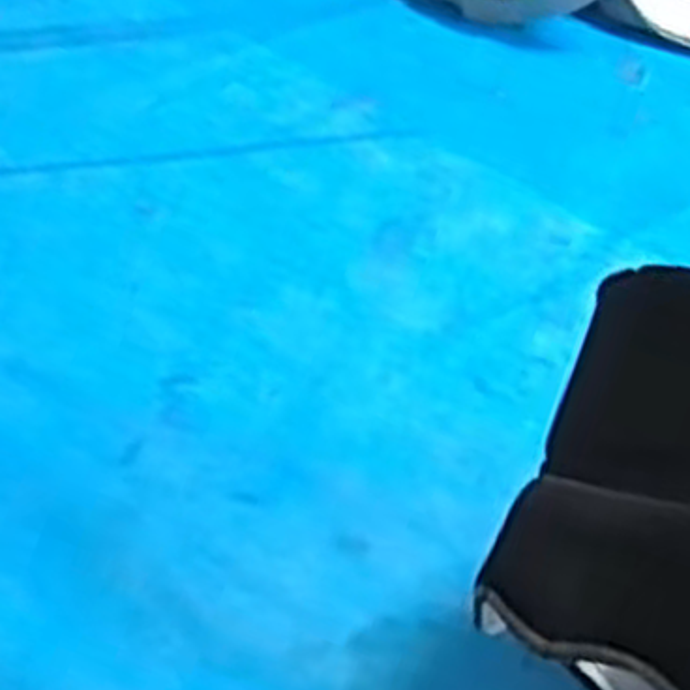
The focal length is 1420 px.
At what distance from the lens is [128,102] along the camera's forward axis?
766 mm

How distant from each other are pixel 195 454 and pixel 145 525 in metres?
0.042

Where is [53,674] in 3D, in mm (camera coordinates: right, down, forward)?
(-94, 105, 467)

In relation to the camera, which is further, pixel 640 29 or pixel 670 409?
pixel 640 29

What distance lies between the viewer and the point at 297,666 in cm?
47.2

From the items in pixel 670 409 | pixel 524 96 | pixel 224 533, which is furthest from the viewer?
pixel 524 96

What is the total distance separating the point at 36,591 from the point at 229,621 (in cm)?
6.7

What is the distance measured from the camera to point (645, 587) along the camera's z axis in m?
0.389

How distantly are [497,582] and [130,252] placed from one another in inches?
12.04

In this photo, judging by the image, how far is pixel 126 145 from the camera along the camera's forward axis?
2.419ft

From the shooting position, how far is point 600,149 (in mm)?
755

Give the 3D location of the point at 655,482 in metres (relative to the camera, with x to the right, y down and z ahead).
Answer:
(0.085, 0.038, 0.390)

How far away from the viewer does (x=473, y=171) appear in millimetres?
726

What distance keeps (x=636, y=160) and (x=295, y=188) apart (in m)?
0.185

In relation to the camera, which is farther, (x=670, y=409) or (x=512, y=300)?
(x=512, y=300)

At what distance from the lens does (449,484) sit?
1.775 ft

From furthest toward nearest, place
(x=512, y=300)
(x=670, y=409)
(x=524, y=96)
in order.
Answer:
(x=524, y=96) > (x=512, y=300) > (x=670, y=409)

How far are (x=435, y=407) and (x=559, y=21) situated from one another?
0.384 meters

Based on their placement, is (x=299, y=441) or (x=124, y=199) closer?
(x=299, y=441)

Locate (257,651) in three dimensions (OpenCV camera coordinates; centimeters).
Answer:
(-2.9, 10.1, 47.6)

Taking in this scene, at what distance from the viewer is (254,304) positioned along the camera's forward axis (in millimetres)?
630

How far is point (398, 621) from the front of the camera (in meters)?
0.490

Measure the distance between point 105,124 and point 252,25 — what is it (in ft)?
0.497
